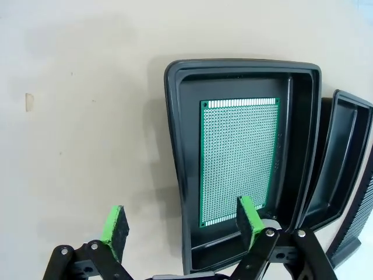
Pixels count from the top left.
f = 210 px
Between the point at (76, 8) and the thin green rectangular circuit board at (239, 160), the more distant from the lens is the thin green rectangular circuit board at (239, 160).
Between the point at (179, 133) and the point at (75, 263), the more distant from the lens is the point at (179, 133).
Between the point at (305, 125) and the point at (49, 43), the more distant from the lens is the point at (305, 125).
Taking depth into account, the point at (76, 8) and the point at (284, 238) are 184 mm apart.
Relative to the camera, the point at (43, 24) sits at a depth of 98 mm.
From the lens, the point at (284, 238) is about 96 mm away.
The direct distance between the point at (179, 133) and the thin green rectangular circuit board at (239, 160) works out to 82 mm.
